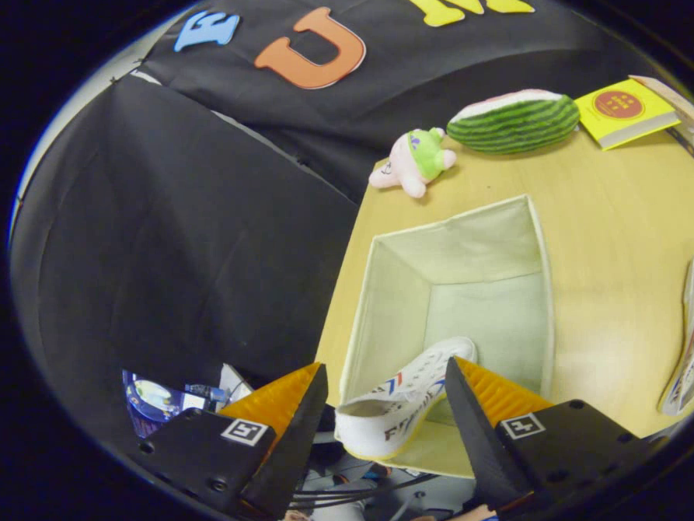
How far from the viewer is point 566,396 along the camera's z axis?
170mm

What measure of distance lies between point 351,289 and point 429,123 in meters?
0.628

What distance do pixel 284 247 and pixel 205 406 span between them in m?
0.728

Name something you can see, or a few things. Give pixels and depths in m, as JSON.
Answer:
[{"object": "small square black-and-white tag", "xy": [245, 431], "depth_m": 0.065}]

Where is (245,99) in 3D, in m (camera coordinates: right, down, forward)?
(-0.401, -0.682, 0.706)

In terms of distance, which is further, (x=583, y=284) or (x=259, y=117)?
(x=259, y=117)

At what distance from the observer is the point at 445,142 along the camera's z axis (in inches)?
24.66

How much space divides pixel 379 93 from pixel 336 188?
542mm

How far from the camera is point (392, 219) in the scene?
0.615 m

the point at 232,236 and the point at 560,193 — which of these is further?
the point at 232,236

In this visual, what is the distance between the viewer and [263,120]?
0.796 meters

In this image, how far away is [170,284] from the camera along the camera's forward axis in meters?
0.738

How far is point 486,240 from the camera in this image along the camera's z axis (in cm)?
25.3

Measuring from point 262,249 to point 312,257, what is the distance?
8.52 inches

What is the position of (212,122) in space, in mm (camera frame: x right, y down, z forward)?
(-545, -611, 747)

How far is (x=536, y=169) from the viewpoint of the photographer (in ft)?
1.191

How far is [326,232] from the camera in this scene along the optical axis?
107.2 centimetres
